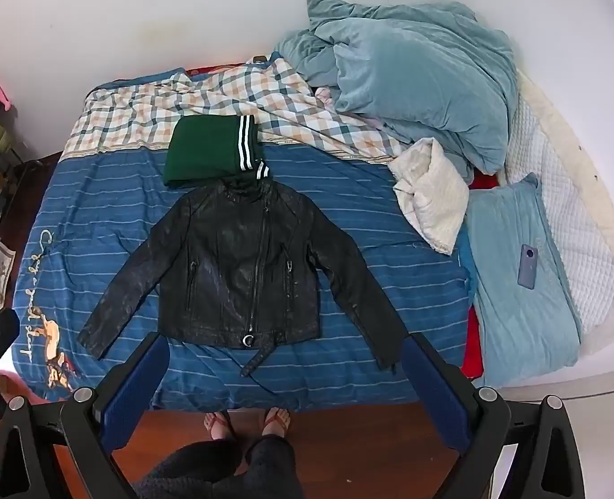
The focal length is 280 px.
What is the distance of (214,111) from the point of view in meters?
1.043

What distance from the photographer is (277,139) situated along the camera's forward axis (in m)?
1.030

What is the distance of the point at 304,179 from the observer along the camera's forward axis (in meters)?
0.969

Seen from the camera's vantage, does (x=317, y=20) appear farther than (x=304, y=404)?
Yes

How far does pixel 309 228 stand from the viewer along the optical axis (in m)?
0.871

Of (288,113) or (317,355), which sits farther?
(288,113)

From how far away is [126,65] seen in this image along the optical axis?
39.65 inches

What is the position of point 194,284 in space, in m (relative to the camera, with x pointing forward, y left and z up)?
(0.754, 0.327, -0.102)

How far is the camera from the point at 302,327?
73.0 cm

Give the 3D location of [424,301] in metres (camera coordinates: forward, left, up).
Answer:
(0.800, -0.371, -0.160)

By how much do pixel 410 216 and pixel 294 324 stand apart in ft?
1.830

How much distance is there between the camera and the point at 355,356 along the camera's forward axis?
717mm

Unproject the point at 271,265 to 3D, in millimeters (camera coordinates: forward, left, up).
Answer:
(810, 104, -46)

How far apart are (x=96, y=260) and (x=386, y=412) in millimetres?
1343

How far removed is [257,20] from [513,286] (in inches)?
63.91

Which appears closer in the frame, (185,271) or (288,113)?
(185,271)

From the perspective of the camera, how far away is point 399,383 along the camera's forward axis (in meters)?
0.706

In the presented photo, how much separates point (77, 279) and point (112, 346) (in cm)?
27.5

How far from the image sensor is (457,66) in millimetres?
735

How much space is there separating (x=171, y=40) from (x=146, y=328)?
4.457 ft

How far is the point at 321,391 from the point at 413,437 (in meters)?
0.791
